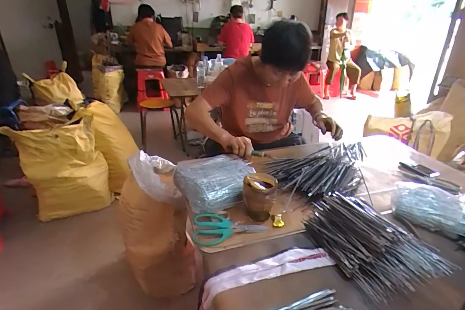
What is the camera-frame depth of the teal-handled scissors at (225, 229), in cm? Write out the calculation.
Edge pixels: (193, 229), (267, 229)
True span across the line of sight ≈ 18.5 cm
Span in the image = 267 - 193 = 74 px
Focal length ≈ 280 px
Depth = focal length · true span / span in the image = 280 · 18.5 / 74 = 70.0 cm
